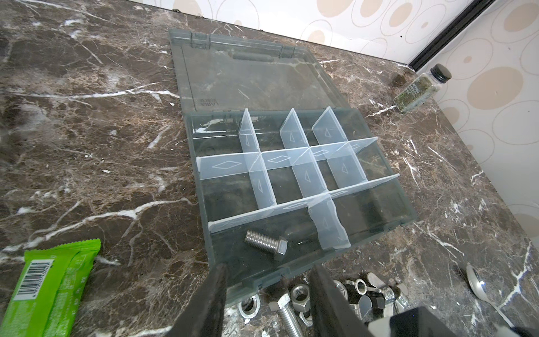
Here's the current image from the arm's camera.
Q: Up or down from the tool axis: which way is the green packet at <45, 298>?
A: Down
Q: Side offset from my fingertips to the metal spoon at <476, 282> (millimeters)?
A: Right: 351 mm
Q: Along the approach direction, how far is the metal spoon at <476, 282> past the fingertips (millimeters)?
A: 135 mm
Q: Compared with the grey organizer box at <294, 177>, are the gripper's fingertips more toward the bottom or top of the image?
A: Bottom
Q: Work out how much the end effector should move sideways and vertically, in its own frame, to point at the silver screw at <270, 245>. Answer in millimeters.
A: Right: 6 mm; down: 88 mm
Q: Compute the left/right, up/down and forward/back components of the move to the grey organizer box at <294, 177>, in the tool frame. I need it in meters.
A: Right: 0.046 m; down: 0.057 m; forward: 0.197 m
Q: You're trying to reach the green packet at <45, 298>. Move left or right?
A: Left
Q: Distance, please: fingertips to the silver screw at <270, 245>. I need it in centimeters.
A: 13.4 cm
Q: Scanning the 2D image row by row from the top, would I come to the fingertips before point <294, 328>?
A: Yes
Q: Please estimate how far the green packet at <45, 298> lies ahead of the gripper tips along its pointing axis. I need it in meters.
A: 0.030 m
